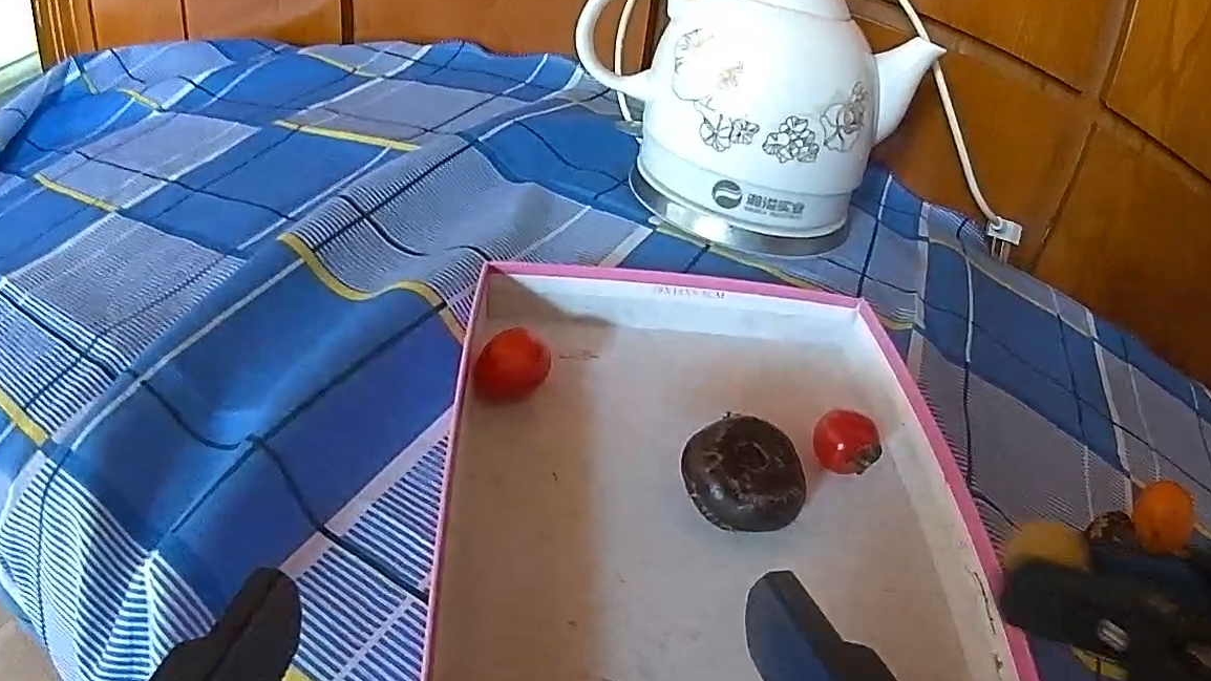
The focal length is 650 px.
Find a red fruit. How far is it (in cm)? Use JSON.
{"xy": [513, 364], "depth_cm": 24.8}
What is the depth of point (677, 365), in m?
0.28
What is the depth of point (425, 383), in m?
0.26
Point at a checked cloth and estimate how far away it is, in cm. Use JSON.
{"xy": [162, 255], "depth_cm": 33.7}
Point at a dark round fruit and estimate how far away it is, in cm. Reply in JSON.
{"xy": [746, 473], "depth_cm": 20.7}
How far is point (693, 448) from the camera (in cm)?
21.6
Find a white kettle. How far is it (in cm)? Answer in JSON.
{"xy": [746, 105], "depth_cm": 31.4}
